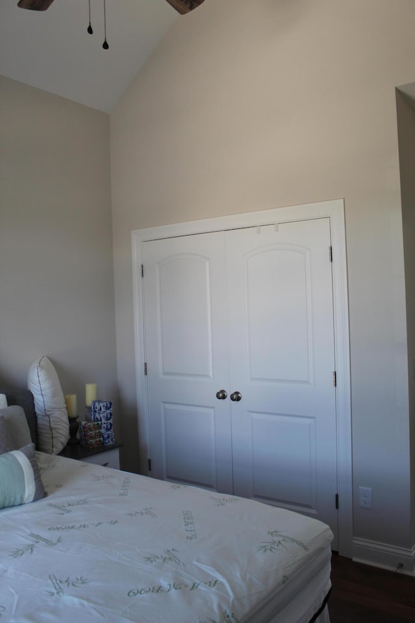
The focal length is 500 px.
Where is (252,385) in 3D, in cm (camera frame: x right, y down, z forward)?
(28, 47, 313)

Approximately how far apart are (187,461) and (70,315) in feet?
4.25

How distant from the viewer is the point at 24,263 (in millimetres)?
3125

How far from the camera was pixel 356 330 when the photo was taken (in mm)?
2744

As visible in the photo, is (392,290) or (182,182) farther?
(182,182)

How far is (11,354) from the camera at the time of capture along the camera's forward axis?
3.03m

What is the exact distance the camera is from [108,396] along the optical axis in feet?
12.2

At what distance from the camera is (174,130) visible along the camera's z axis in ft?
11.3

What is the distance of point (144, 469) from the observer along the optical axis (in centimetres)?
365

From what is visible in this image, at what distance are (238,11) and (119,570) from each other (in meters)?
3.17

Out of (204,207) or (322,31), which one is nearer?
(322,31)

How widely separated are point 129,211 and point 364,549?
106 inches

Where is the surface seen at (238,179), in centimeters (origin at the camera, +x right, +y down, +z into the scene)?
(20, -84, 316)

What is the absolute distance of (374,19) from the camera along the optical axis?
8.63ft

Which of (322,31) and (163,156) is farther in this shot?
(163,156)

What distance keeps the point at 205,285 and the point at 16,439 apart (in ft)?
4.96

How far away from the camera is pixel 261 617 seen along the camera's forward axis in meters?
1.33

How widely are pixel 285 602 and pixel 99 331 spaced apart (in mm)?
2519

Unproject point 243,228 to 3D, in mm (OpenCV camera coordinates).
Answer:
(228, -528, 3139)

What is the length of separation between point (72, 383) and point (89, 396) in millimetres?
221

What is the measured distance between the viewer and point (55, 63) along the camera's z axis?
3.18 meters
